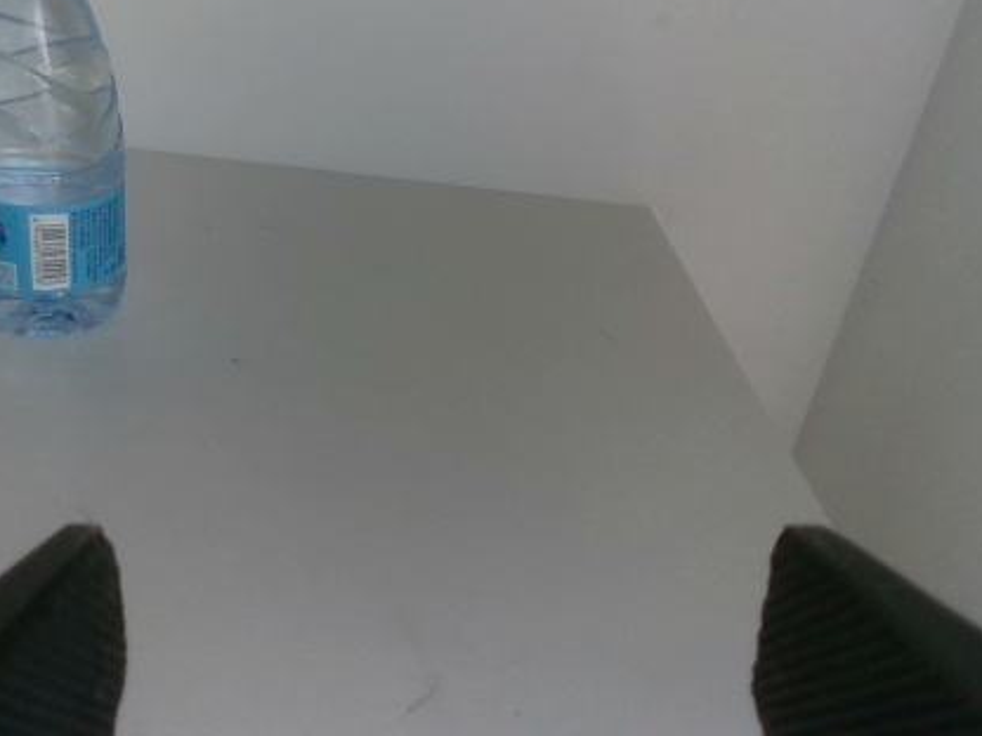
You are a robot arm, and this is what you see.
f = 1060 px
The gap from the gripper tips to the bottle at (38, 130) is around 33.4cm.
